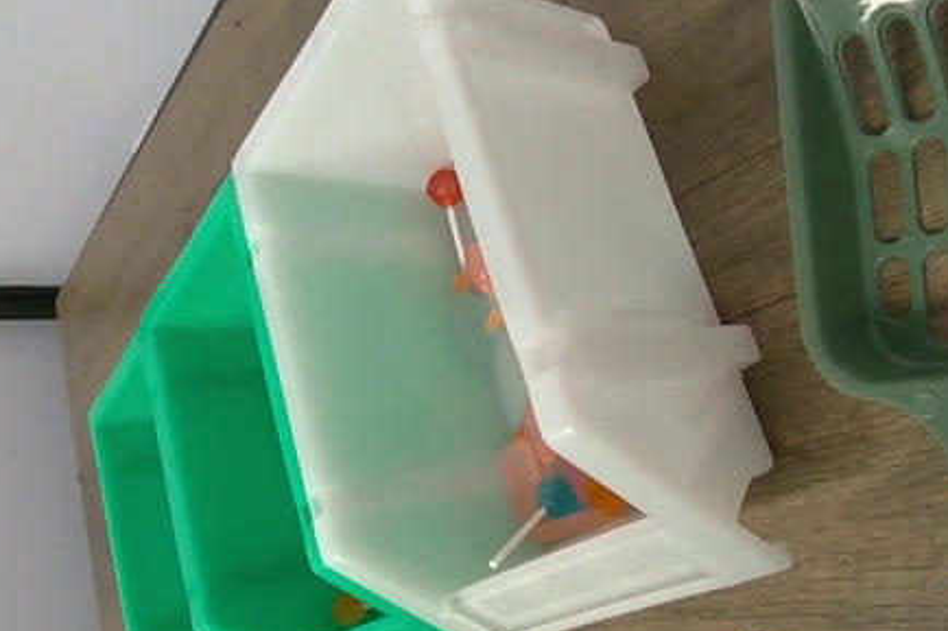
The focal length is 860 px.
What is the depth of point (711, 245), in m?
0.240
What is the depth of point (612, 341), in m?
0.188
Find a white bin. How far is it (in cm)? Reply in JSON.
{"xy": [433, 68], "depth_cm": 20.1}
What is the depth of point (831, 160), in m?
0.197
